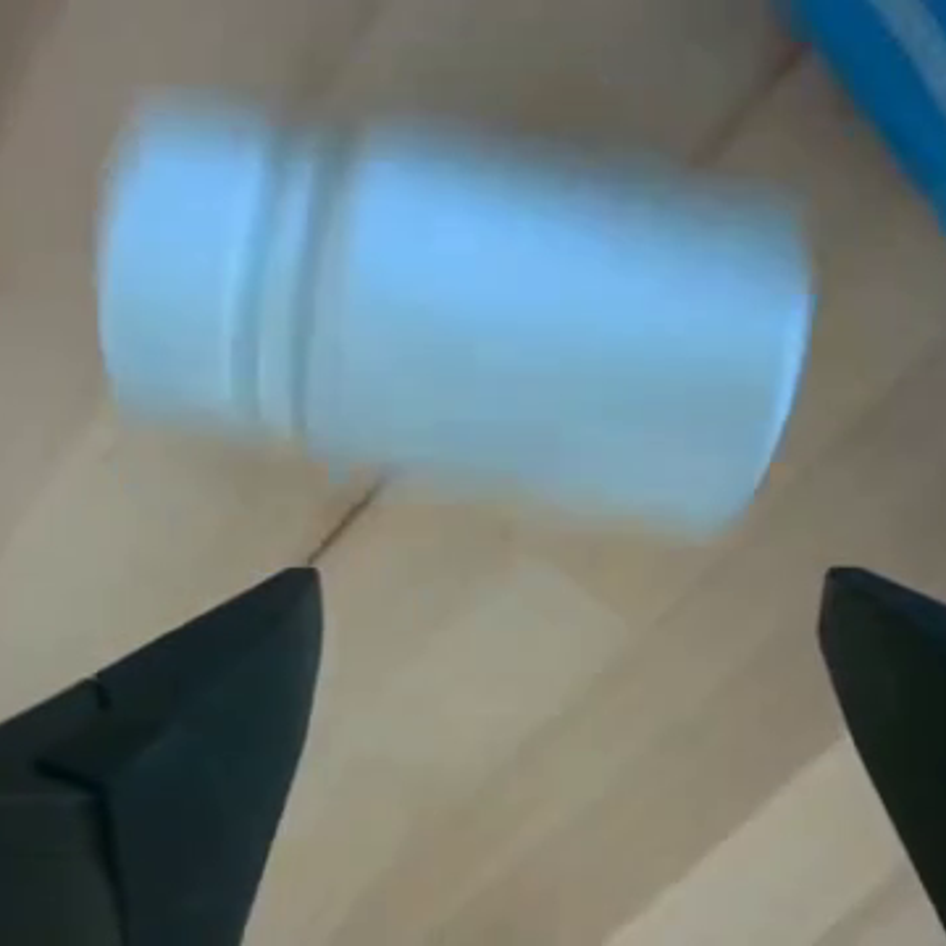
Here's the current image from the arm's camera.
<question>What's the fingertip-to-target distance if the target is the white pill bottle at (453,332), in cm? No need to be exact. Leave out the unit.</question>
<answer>5</answer>
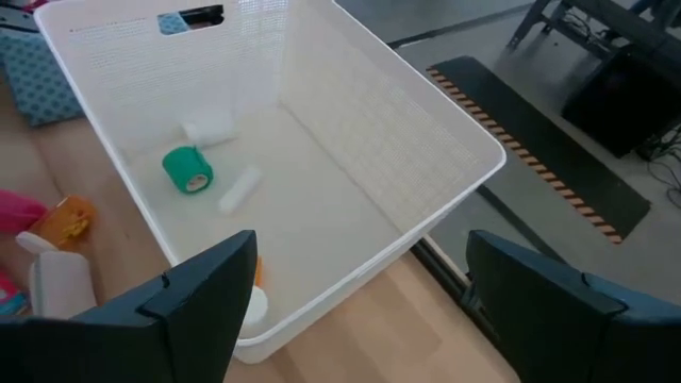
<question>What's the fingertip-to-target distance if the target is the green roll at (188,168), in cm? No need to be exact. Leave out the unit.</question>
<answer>40</answer>
